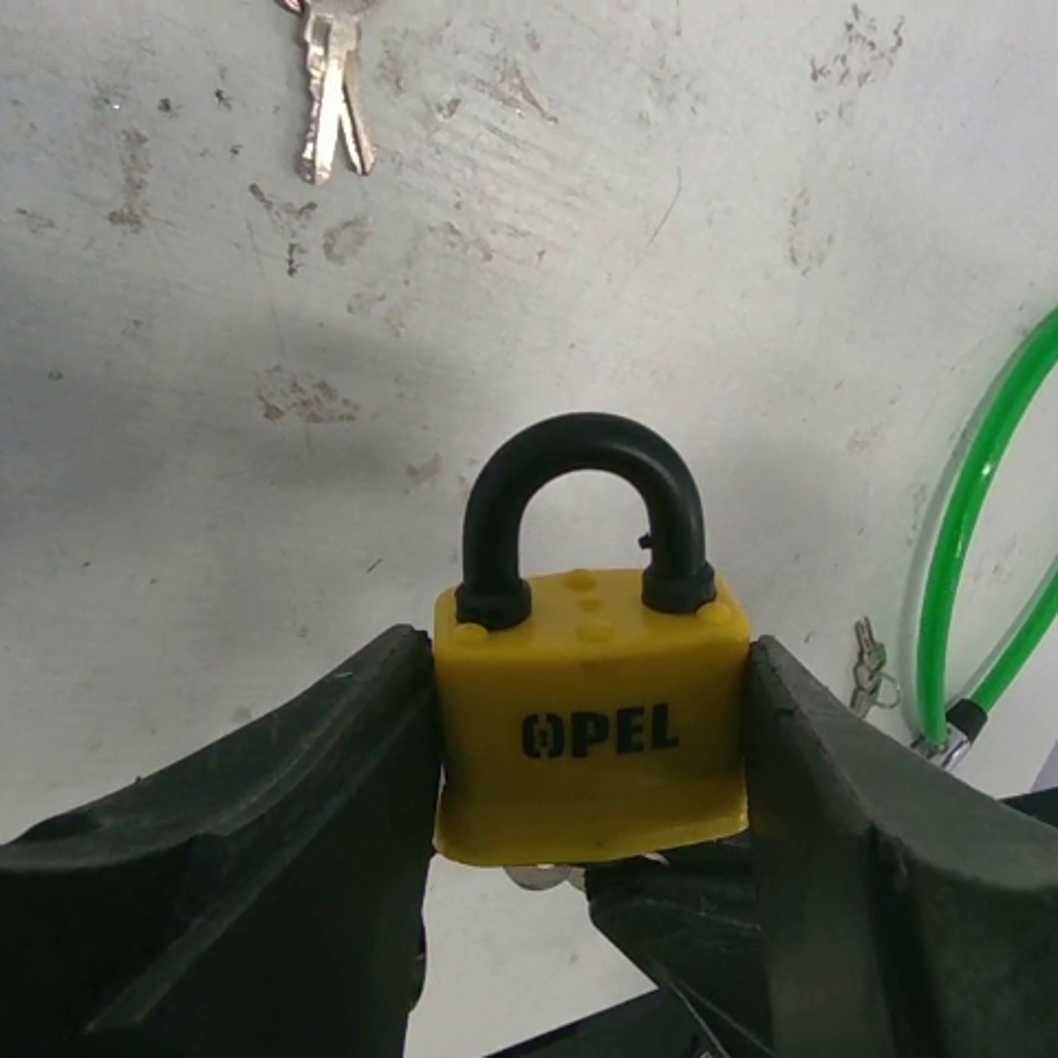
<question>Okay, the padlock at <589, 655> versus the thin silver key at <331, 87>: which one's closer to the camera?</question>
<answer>The padlock</answer>
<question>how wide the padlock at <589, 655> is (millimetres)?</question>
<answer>43 mm</answer>
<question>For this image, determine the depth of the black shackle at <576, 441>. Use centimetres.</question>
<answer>12.5 cm</answer>
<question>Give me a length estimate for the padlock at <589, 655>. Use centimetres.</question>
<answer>6.3 cm</answer>
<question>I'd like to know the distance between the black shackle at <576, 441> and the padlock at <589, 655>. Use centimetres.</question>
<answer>2.8 cm</answer>
